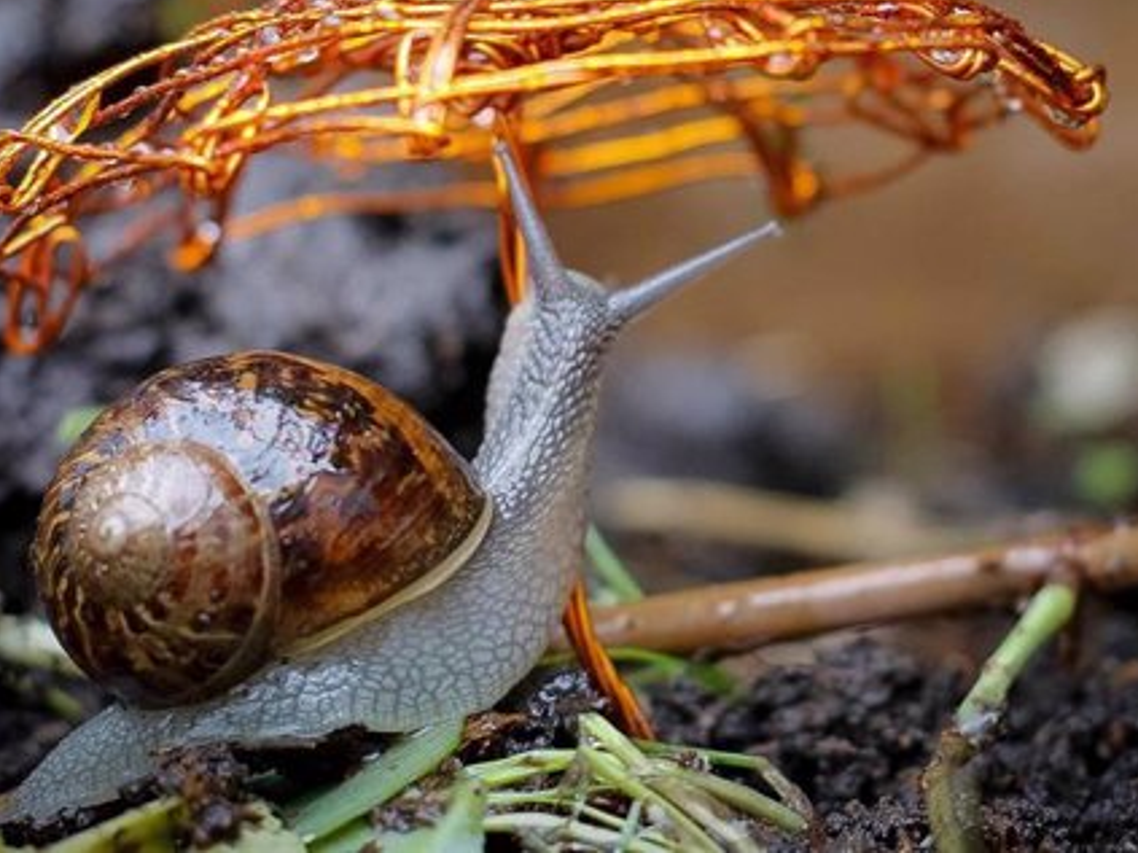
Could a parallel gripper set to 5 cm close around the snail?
Yes
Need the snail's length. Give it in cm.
6.3 cm
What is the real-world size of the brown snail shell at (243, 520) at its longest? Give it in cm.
2.9 cm
